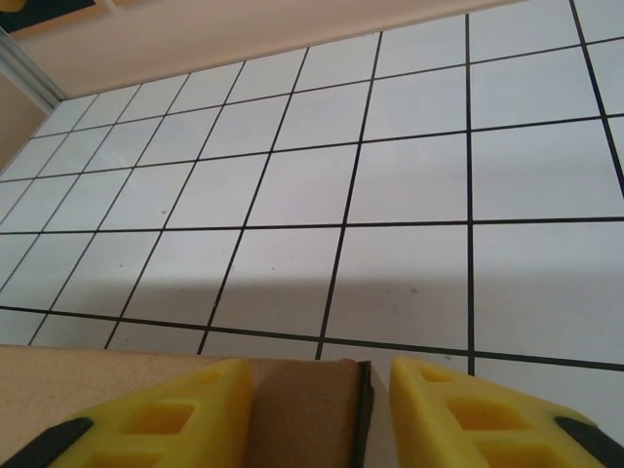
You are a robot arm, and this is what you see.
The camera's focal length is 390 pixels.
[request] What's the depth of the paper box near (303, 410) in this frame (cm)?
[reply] 9 cm
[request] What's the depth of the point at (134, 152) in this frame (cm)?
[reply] 52 cm
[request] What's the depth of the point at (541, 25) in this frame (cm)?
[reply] 39 cm
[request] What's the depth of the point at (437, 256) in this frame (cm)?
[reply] 28 cm
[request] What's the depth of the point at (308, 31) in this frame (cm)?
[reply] 54 cm
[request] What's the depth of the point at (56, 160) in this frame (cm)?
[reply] 58 cm
